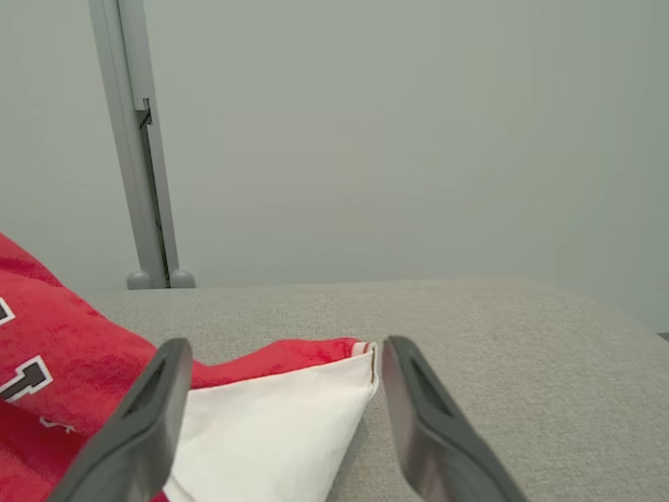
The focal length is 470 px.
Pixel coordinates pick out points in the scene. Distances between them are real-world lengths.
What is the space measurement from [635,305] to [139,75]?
942 mm

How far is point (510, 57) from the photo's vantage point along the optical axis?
73.6 centimetres

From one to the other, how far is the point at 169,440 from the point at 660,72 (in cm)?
91.3

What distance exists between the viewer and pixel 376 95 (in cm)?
72.6

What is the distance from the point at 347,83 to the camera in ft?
2.339

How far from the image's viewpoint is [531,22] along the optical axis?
0.724m

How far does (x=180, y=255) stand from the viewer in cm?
76.9

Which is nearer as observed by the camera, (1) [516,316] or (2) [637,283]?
(1) [516,316]

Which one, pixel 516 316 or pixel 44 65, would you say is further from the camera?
pixel 44 65

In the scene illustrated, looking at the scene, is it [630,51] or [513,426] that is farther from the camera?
[630,51]

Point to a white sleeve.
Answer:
(258,453)

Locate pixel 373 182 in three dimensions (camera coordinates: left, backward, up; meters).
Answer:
(-0.059, -0.771, 0.105)

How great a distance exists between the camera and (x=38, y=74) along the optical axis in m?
0.642

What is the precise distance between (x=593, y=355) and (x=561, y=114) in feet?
1.707

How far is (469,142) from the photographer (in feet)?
2.532

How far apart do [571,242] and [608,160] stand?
0.455 feet

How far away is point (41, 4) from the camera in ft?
2.019

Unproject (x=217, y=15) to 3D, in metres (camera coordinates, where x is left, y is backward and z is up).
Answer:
(0.158, -0.657, 0.314)
